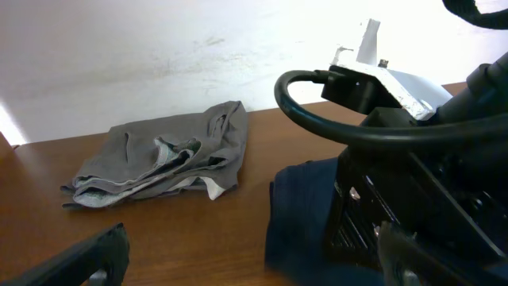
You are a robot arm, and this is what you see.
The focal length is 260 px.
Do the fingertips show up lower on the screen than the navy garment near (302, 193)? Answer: yes
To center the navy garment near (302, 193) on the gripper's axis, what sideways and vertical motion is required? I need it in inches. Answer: right 2.4 in, then down 4.9 in
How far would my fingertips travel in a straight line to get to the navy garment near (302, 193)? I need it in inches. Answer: 9.2 in
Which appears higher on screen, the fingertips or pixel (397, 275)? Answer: the fingertips
